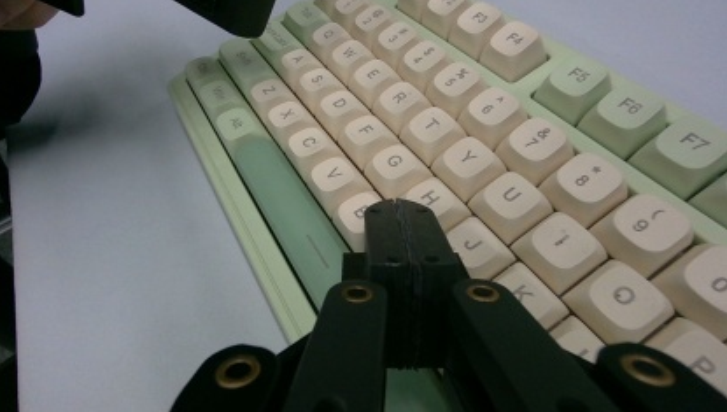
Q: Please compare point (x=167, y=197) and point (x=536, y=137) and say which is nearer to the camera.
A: point (x=536, y=137)
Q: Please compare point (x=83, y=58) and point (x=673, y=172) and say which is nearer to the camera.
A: point (x=673, y=172)
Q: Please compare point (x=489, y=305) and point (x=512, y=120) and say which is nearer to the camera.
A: point (x=489, y=305)
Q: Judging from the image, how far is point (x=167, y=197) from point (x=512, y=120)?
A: ~0.151 m
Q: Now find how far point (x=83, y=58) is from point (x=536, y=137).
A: ~0.297 m
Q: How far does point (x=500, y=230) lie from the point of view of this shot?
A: ~0.111 m
